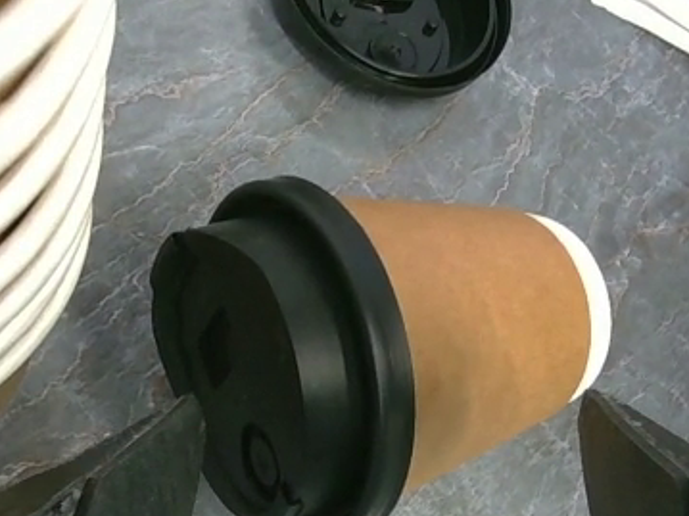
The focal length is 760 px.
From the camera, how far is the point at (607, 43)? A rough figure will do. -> About 0.34m
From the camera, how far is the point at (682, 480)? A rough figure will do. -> About 0.09m
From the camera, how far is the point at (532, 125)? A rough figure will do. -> About 0.30m
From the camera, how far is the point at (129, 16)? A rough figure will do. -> About 0.26m
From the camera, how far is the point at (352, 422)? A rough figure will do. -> About 0.15m
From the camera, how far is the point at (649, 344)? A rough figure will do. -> About 0.28m
